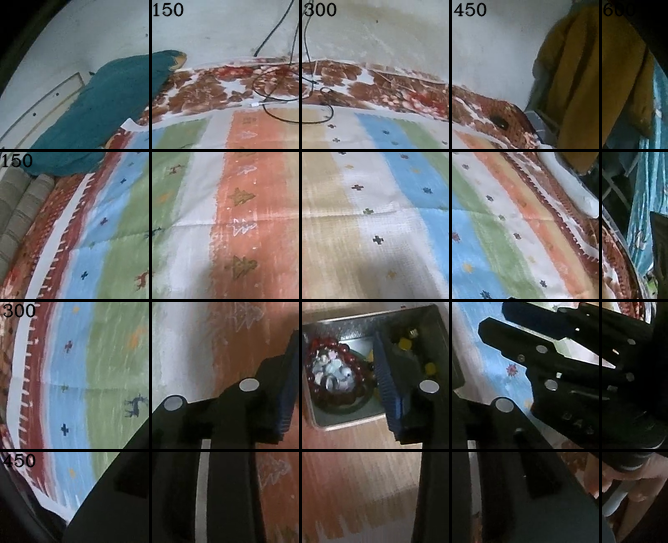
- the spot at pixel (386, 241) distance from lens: 362 millimetres
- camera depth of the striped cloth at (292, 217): 358 millimetres
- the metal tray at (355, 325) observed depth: 240 millimetres
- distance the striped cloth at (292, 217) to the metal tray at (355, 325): 194 millimetres
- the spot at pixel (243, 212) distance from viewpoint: 347 millimetres
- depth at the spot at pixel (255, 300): 277 millimetres
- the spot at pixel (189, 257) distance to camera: 291 millimetres
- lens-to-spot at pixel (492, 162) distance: 619 millimetres
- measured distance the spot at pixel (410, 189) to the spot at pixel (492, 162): 417 millimetres
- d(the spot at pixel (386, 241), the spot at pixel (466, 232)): 164 millimetres
